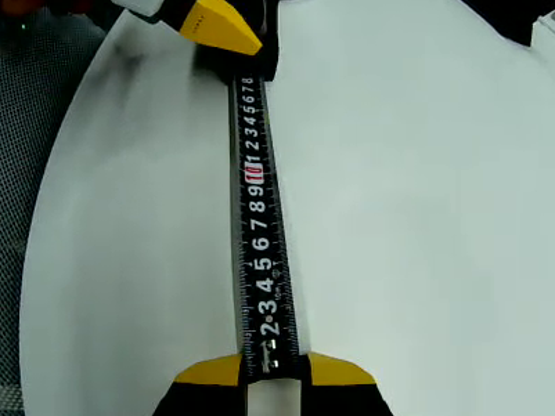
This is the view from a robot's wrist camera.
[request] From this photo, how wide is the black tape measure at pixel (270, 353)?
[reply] roughly 2.2 cm
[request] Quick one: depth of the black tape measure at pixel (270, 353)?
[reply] roughly 10.5 cm
